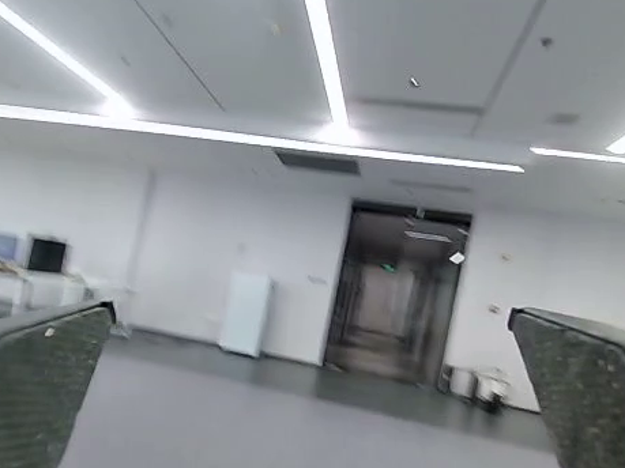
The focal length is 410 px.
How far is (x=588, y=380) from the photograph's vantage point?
7.3 cm

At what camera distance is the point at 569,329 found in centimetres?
7.8

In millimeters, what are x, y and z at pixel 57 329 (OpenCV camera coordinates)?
(-50, 19, 80)

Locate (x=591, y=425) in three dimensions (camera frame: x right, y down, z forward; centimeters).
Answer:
(5.1, 3.5, 7.2)

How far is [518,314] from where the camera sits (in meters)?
0.098

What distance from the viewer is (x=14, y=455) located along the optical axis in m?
0.071

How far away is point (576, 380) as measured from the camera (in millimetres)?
76

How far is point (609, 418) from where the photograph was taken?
0.069m

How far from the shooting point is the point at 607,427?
0.069 metres

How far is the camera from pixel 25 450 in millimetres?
73

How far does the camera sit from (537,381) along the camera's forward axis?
88 mm
